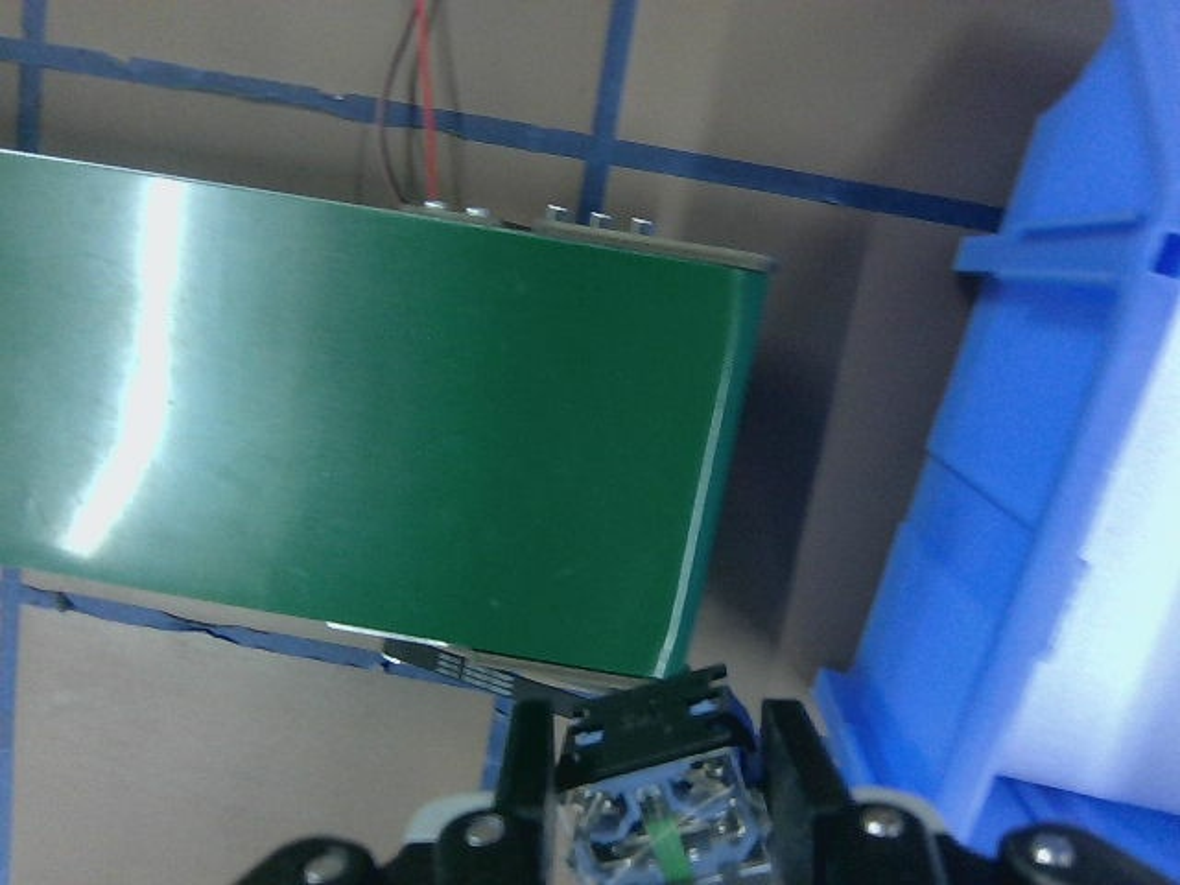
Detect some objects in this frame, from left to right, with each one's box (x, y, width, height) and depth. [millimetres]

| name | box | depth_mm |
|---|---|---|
| green conveyor belt | [0, 153, 765, 522] | 300 |
| blue plastic bin | [817, 0, 363, 878] | 252 |

